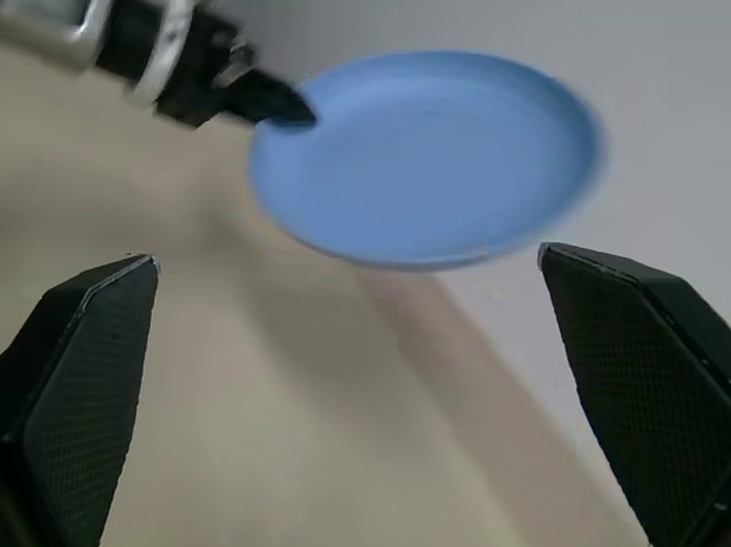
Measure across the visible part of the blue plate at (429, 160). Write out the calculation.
Real size ≈ 21.1 cm
Opposite edges: (251, 160), (599, 160)
Size in pixels = 599 - 251 = 348 px
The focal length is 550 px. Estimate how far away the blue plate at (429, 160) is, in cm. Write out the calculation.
Distance from the camera = focal length × real size / size in pixels = 550 × 21.1 / 348 = 33.3 cm
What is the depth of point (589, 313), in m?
0.087
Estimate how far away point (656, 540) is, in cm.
6.9
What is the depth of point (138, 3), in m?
0.322
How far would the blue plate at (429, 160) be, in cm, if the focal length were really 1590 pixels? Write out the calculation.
Distance from the camera = focal length × real size / size in pixels = 1590 × 21.1 / 348 = 96.4 cm
